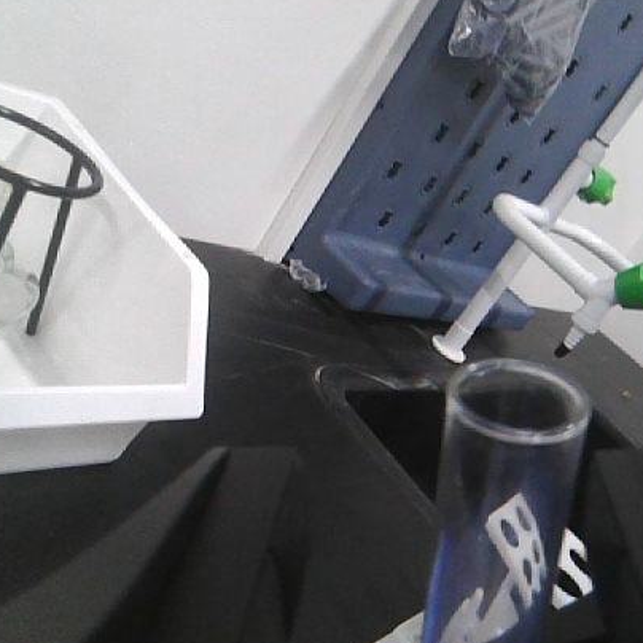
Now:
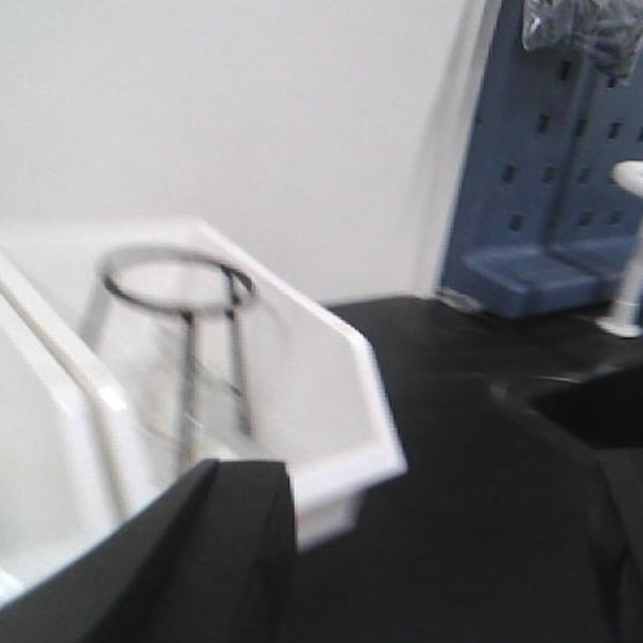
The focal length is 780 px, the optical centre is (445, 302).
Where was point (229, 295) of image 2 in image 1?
[69, 181]
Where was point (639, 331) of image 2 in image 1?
[464, 359]
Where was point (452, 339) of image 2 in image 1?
[287, 310]
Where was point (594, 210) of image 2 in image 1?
[460, 233]
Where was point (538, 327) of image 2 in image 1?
[375, 325]
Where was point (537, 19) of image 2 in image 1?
[468, 29]
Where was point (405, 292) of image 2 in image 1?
[251, 249]
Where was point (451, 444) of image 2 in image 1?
[254, 411]
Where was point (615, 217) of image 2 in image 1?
[477, 245]
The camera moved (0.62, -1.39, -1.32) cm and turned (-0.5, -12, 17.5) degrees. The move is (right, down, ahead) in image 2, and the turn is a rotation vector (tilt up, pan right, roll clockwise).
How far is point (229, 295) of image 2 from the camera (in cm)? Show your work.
In image 1: (69, 181)
Lens distortion: small
Corrected for the turn = (69, 181) rotated by (0.5, 12, -17.5) degrees = (234, 270)
Parallax in y = 270 - 295 = -25 px
Pixels from centre = 270 - 302 = -32 px
Depth = (focal length * move down - pixels from centre * move ahead) / parallax = (780 * (-1.39) - (-32) * (-1.32)) / (-25) = (-1084.2 - 42.24) / (-25) = -1126.44 / (-25) = 45.1 cm
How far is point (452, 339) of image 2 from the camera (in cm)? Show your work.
In image 1: (287, 310)
Lens distortion: small
Corrected for the turn = (287, 310) rotated by (0.5, 12, -17.5) degrees = (458, 325)
Parallax in y = 325 - 339 = -14 px
Pixels from centre = 325 - 302 = 23 px
Depth = (focal length * move down - pixels from centre * move ahead) / parallax = (780 * (-1.39) - 23 * (-1.32)) / (-14) = (-1084.2 - (-30.36)) / (-14) = -1053.84 / (-14) = 75.3 cm
